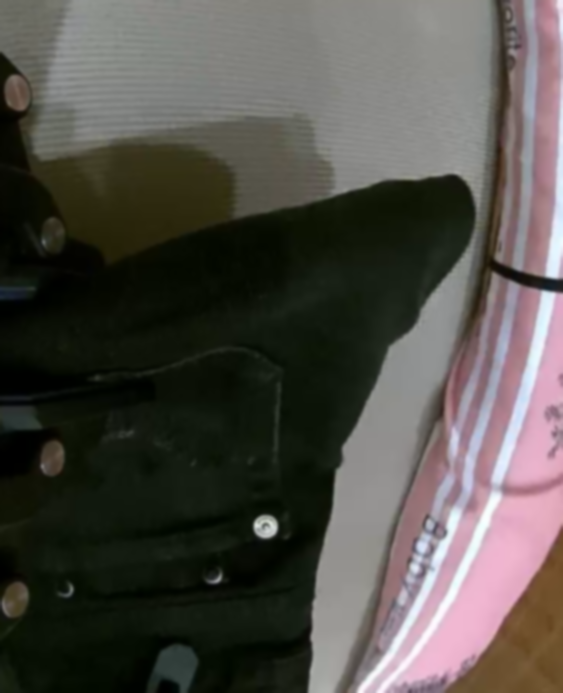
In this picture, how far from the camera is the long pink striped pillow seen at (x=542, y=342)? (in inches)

10

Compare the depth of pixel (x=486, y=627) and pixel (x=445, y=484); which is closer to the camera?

pixel (x=445, y=484)

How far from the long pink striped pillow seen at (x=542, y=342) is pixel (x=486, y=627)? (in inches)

13

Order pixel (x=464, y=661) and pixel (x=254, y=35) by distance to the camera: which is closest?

pixel (x=254, y=35)

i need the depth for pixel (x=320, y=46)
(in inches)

7

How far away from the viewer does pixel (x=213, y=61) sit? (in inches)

6

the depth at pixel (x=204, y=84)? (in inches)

6

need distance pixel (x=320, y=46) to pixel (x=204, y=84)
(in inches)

2

